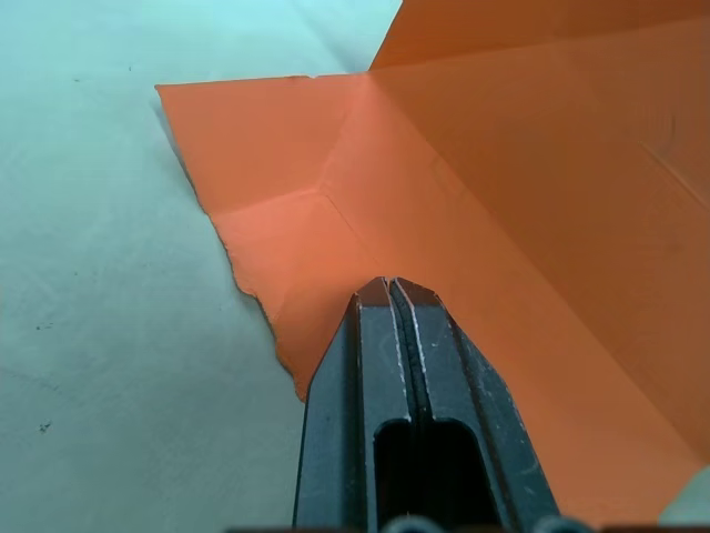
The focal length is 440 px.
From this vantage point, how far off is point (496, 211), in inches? 5.1 in
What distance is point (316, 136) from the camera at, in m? 0.129 m
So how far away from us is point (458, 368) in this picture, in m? 0.066 m
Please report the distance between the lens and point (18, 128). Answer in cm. 10.8 cm
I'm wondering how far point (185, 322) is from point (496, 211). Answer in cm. 9.2 cm
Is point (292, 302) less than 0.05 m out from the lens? no
